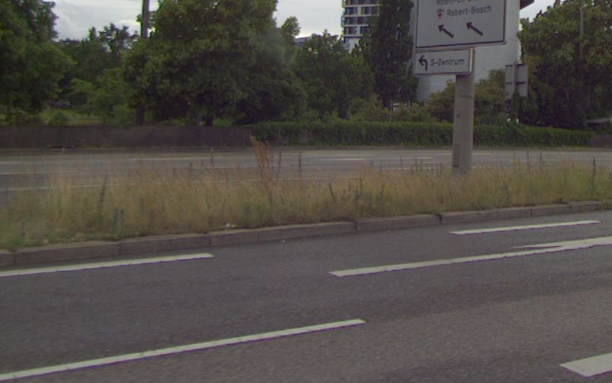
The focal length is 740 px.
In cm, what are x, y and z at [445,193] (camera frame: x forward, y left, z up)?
(1184, -226, -2)

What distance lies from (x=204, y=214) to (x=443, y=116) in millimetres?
30502

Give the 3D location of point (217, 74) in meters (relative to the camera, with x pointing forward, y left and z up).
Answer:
(31.44, 3.66, 4.77)

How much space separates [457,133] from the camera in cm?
3886

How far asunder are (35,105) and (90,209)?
75.2 ft

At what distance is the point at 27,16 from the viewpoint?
3048 cm

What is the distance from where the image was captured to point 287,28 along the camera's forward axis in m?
35.1

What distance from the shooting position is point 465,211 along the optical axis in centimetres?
1150

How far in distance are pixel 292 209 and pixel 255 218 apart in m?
0.71

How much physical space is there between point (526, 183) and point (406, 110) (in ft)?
84.2

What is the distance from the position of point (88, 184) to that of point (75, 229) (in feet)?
4.77

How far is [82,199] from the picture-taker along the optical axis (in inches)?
397

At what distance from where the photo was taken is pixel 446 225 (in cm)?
996

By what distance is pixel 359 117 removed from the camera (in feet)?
116

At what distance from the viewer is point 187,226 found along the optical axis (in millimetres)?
9220

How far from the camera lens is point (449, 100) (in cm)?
4300

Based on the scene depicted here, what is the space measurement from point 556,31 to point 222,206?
1705 inches

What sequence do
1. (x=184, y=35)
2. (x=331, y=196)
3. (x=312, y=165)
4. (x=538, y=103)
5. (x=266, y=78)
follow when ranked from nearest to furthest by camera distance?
(x=331, y=196) → (x=312, y=165) → (x=184, y=35) → (x=266, y=78) → (x=538, y=103)

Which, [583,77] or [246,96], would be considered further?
[583,77]

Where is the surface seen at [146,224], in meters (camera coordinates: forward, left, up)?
(9.19, 1.88, -0.36)

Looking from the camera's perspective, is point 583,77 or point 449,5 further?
point 583,77

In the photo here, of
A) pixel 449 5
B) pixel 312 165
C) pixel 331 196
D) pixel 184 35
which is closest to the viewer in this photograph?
pixel 331 196

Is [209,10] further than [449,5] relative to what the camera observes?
Yes
